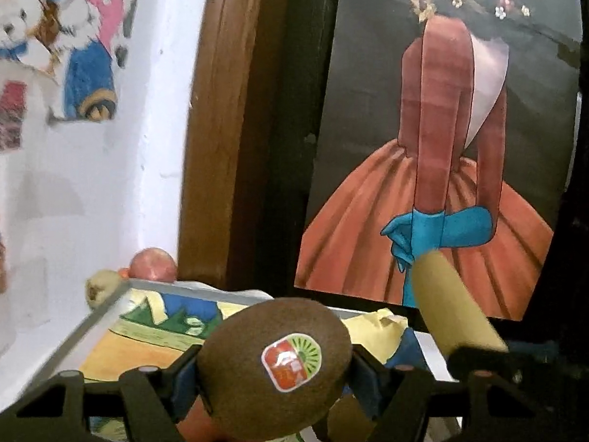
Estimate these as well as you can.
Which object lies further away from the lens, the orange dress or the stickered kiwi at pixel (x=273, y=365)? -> orange dress
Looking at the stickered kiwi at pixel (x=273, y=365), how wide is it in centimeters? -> 5.8
